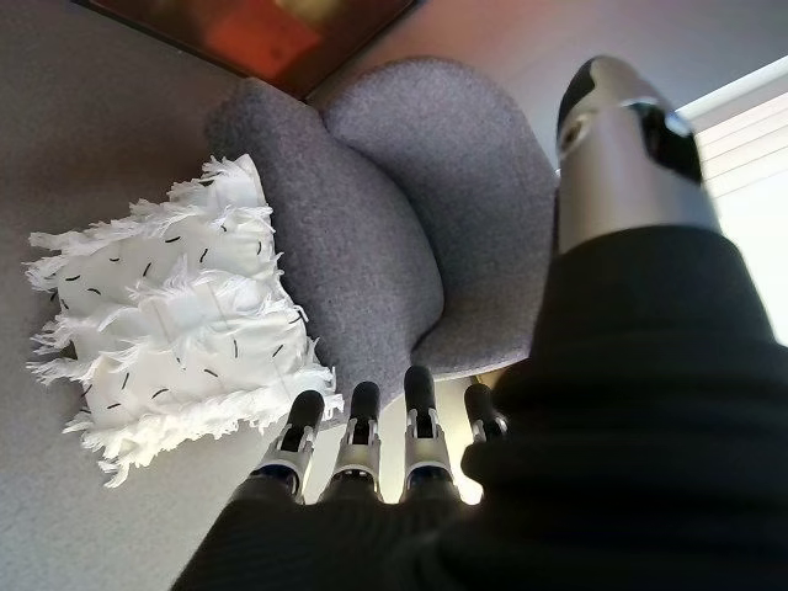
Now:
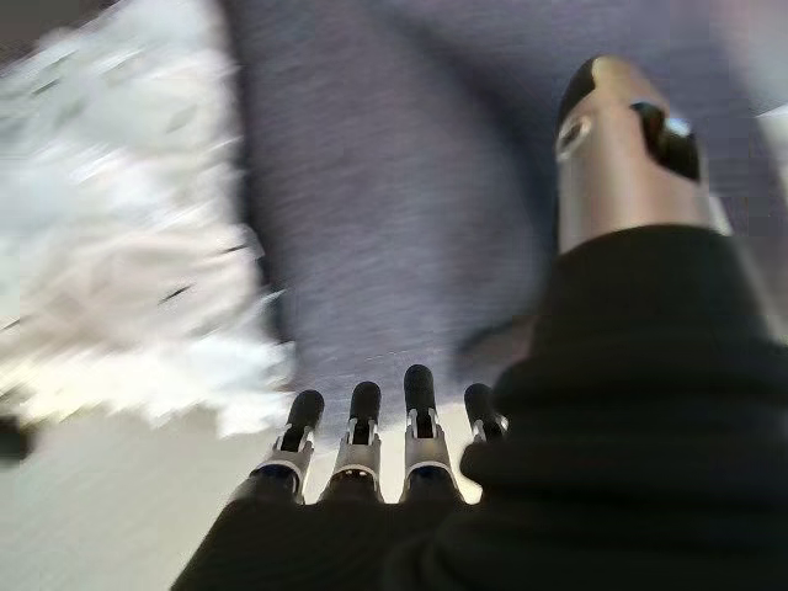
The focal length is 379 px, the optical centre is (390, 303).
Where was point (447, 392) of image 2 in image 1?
hidden
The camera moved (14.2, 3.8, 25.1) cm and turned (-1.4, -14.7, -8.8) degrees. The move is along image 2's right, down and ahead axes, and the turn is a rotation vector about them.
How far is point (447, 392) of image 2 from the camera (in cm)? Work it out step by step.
Match in image 1: hidden, so can't triangulate
Depth by eye ~ 45.1 cm
